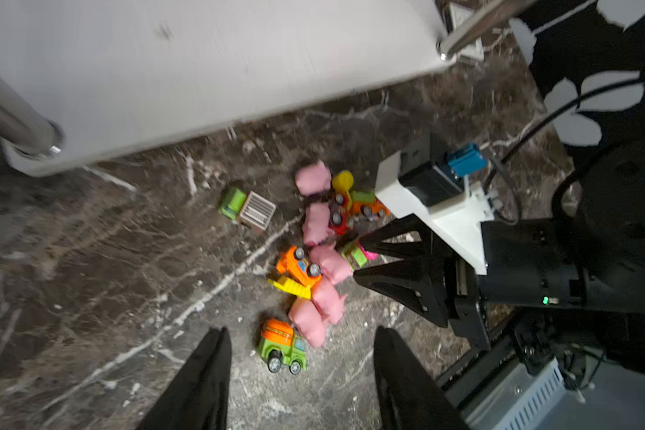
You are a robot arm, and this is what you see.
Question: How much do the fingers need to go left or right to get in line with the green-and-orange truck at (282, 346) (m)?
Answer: Left 0.019 m

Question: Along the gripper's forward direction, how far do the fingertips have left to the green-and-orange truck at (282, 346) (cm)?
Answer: 12.7 cm

